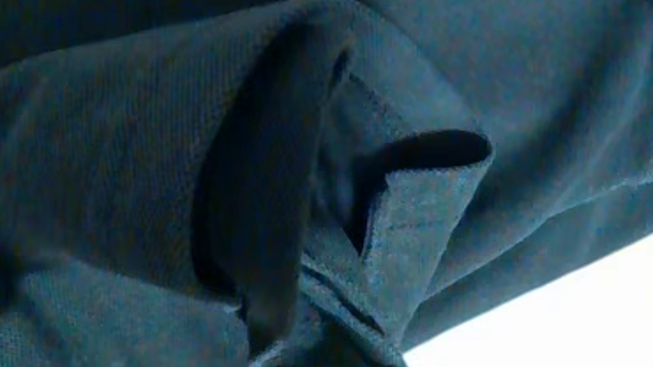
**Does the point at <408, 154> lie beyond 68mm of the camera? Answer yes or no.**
Yes

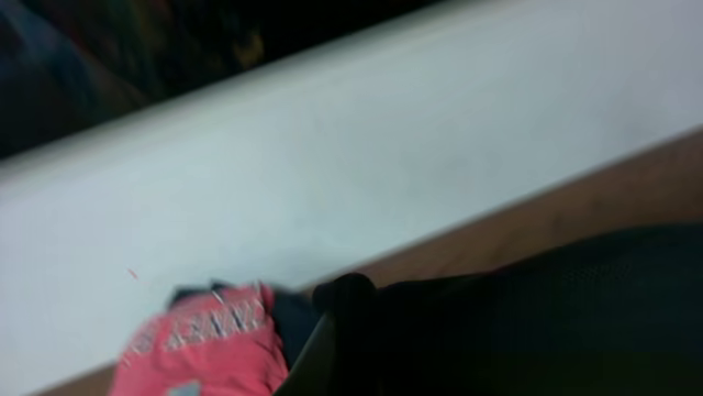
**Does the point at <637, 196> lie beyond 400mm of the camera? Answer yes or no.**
Yes

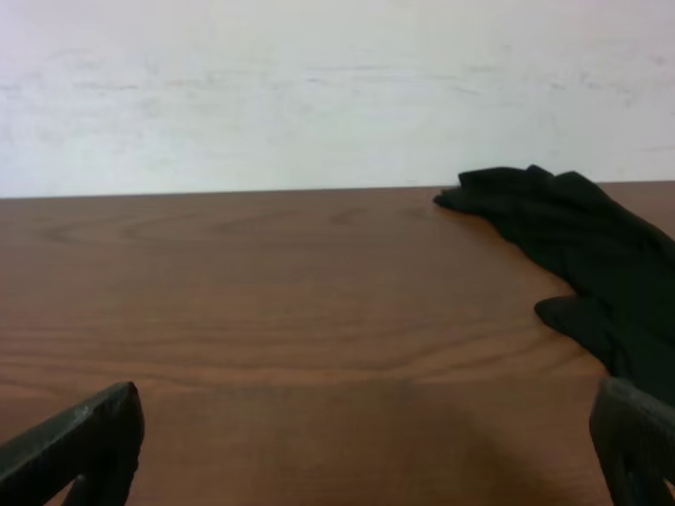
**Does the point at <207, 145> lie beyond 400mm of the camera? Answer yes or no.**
Yes

